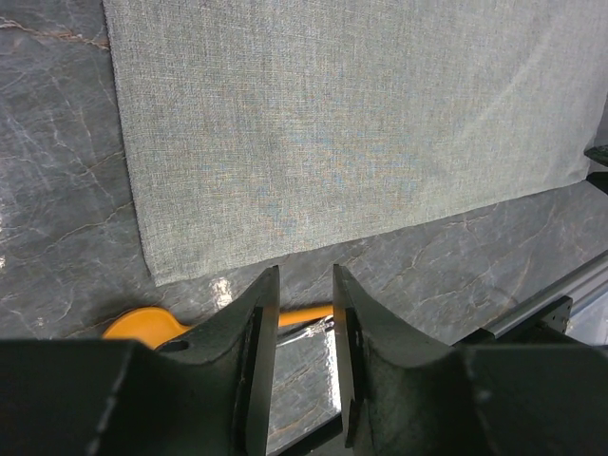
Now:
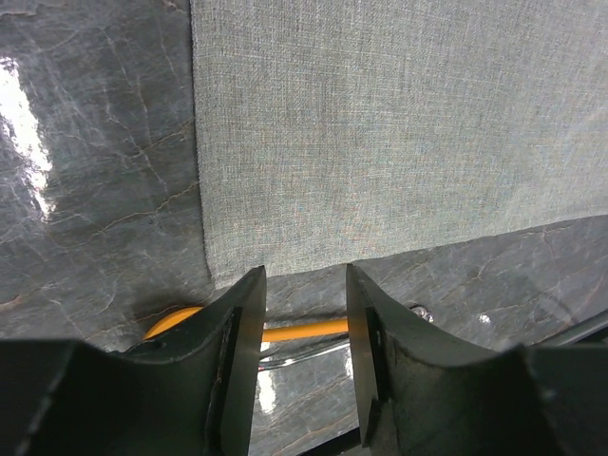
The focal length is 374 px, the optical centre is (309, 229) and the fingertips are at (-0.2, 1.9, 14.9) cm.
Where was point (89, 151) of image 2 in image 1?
[41, 172]
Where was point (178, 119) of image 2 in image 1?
[118, 140]
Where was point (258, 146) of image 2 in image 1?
[182, 154]
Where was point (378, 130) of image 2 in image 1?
[290, 136]
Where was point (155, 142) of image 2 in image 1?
[100, 162]
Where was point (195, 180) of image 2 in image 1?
[130, 188]
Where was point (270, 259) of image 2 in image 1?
[205, 256]
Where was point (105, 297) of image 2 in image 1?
[63, 305]
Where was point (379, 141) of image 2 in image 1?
[292, 145]
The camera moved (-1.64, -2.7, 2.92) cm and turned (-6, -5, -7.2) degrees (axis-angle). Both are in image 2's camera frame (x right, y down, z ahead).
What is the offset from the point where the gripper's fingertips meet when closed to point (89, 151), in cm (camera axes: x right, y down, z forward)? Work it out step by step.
In image 1: (41, 172)
Lens distortion: small
Without the rotation = (41, 172) rotated by (6, 5, 7.2) degrees = (93, 105)
Disparity in y = 105 − 151 = -46 px
Pixels from centre = 105 − 229 = -124 px
Depth = (focal length × move down − pixels from centre × move ahead) ÷ disparity = (374 × (-2.7) − (-124) × 2.92) ÷ (-46) = (-1009.8 − (-362.08)) ÷ (-46) = -647.72 ÷ (-46) = 14.1 cm
Right of the camera = (x − centre x) × depth ÷ focal length = (89 − 309) × 14.1 ÷ 374 = -8.3 cm
Down from the camera = (y − centre y) × depth ÷ focal length = (151 − 229) × 14.1 ÷ 374 = -2.9 cm
Offset = (right, down, depth) − fingertips = (-8.3, -2.9, 14.1) − (-0.2, 1.9, 14.9) = (-8.1, -4.8, -0.8) cm
Is that point where the fingertips would close? no
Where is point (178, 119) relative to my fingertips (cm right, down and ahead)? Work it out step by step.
In image 1: (118, 140)
Lens distortion: small
Without the rotation = (118, 140) rotated by (6, 5, 7.2) degrees = (167, 80)
Disparity in y = 80 − 119 = -39 px
Pixels from centre = 80 − 229 = -149 px
Depth = (focal length × move down − pixels from centre × move ahead) ÷ disparity = (374 × (-2.7) − (-149) × 2.92) ÷ (-39) = (-1009.8 − (-435.08)) ÷ (-39) = -574.72 ÷ (-39) = 14.7 cm
Right of the camera = (x − centre x) × depth ÷ focal length = (178 − 309) × 14.7 ÷ 374 = -5.1 cm
Down from the camera = (y − centre y) × depth ÷ focal length = (119 − 229) × 14.7 ÷ 374 = -4.3 cm
Offset = (right, down, depth) − fingertips = (-5.1, -4.3, 14.7) − (-0.2, 1.9, 14.9) = (-4.9, -6.2, -0.2) cm
Is that point where the fingertips would close? no
